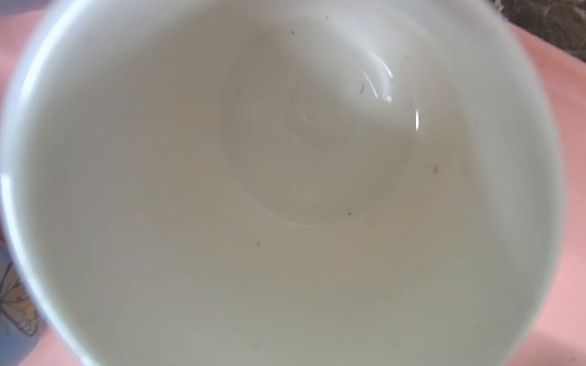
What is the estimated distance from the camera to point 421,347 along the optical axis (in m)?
0.06

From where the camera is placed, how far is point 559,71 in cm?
10.0

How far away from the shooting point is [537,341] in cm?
14.9

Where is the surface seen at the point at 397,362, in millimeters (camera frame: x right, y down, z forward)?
(22, 35, 64)

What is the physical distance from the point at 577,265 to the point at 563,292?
1.5 cm

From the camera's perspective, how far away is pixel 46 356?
0.19 metres

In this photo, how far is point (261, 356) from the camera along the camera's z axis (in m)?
0.07

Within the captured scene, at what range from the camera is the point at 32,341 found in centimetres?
16.8

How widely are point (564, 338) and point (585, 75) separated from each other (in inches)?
4.92

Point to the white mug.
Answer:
(273, 167)

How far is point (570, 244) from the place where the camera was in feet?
0.43

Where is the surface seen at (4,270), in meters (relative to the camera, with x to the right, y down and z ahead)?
(-0.121, 0.035, 0.155)

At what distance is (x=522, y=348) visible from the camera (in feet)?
0.50
